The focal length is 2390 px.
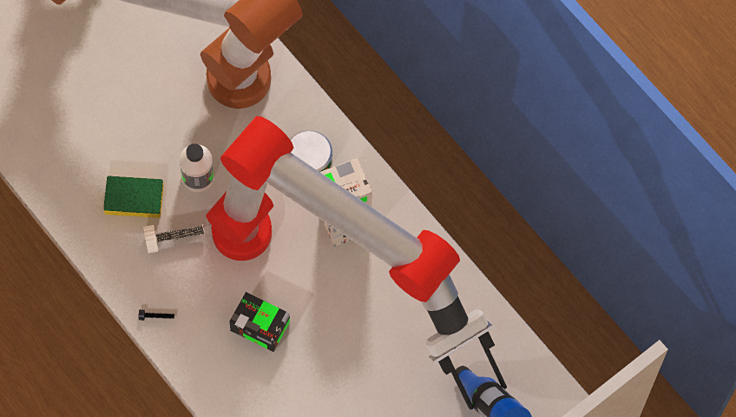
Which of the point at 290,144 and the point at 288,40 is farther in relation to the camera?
the point at 288,40

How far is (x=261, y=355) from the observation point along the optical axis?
419.5 centimetres

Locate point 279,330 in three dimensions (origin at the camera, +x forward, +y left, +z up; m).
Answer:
(4.160, 0.155, -0.212)

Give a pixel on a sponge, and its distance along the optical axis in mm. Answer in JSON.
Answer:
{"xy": [134, 196], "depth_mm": 4273}

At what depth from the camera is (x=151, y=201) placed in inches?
168.13

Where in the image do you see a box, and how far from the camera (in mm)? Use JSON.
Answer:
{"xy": [259, 321], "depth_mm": 4165}

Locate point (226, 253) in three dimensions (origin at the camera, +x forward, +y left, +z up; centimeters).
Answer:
(423.7, 25.0, -7.9)

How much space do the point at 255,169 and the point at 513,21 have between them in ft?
2.328

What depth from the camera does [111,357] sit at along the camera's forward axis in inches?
190.14

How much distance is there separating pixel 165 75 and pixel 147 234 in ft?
1.095

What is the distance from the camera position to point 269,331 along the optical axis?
13.644 feet

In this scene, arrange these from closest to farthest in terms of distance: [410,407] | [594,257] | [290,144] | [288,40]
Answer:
[290,144] < [410,407] < [594,257] < [288,40]

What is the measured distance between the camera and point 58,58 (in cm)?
439.9

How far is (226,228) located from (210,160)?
15.4cm

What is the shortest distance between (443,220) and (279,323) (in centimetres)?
86.2

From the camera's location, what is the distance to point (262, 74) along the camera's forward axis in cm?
435.5

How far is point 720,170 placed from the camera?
3935 millimetres

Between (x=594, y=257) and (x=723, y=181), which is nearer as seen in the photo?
(x=723, y=181)

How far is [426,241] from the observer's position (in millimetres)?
3931
